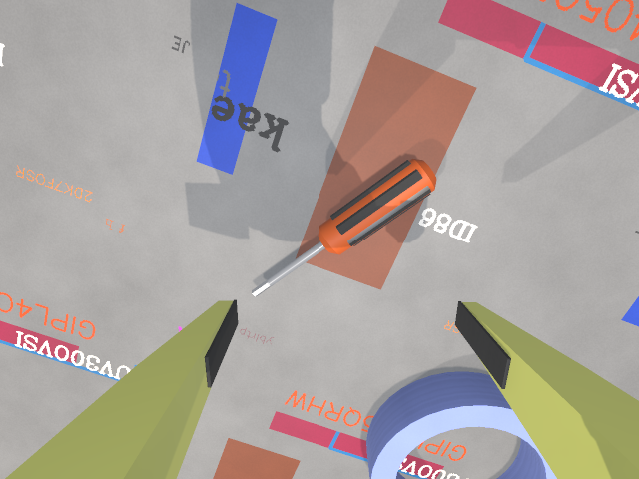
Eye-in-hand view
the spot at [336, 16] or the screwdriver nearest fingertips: The screwdriver
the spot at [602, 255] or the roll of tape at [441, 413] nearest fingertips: The roll of tape
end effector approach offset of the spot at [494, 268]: 57 mm
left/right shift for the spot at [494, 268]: Right: 77 mm
